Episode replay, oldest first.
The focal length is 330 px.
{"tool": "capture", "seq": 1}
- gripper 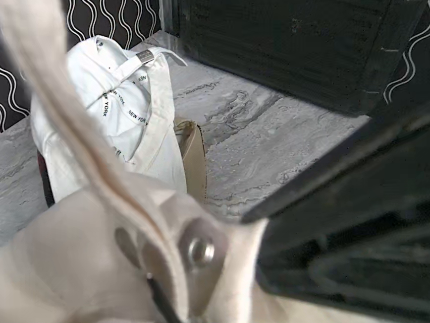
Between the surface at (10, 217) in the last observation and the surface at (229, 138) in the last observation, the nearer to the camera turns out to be the surface at (10, 217) in the last observation.
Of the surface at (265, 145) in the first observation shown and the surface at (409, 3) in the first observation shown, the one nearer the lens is the surface at (409, 3) in the first observation shown.
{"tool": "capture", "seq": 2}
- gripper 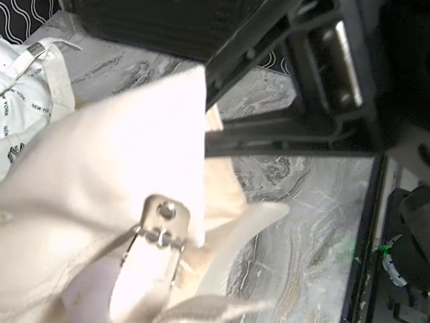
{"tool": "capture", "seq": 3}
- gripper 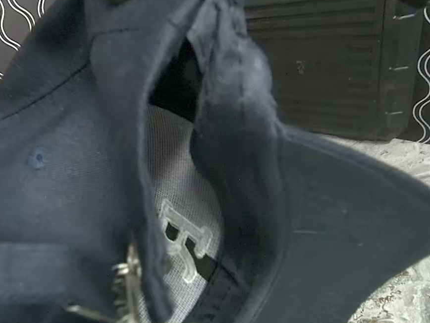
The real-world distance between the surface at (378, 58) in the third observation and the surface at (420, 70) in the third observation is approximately 0.105 metres.
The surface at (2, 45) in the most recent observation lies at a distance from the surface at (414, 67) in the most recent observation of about 0.636 metres.
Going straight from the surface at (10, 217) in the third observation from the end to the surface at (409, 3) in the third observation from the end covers 0.588 metres.
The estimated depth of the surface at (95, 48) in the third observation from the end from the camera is 0.397 metres.
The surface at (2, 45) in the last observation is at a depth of 0.509 metres.
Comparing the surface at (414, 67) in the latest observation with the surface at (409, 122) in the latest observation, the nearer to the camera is the surface at (414, 67) in the latest observation.
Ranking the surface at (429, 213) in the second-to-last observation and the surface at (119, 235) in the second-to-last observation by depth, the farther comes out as the surface at (429, 213) in the second-to-last observation.
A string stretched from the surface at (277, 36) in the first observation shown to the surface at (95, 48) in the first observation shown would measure 0.305 metres.
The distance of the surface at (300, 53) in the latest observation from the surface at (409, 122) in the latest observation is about 0.221 metres.
